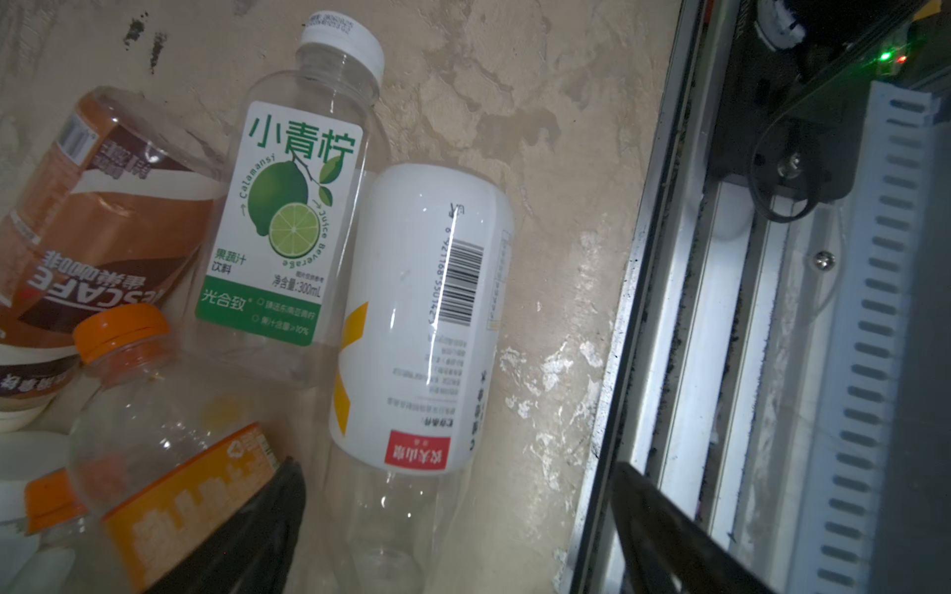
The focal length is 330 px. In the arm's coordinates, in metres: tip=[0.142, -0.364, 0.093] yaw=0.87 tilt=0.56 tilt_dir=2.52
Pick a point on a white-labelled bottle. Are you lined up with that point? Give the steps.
White-labelled bottle: at (421, 308)
Spot straight below the gripper: (457, 450)
Offset right in the picture ~ -0.012 m
Offset up in the picture ~ 0.045 m
Picture right, in the arm's axes = (cos(yaw), sin(yaw)) = (cos(0.87), sin(0.87)) = (0.645, 0.764)
Picture up, in the arm's axes = (-sin(yaw), cos(yaw)) = (-0.764, 0.645)
Move = offset right * picture right + offset up * picture up = -0.012 * (0.645, 0.764) + 0.045 * (-0.764, 0.645) = (-0.042, 0.020) m
New position = tip + move = (0.142, -0.364) + (-0.042, 0.020) = (0.100, -0.344) m
Distance to move = sqrt((-0.042)**2 + 0.020**2) = 0.047 m
Lined up (within 0.02 m)? 0.047 >= 0.02, so no
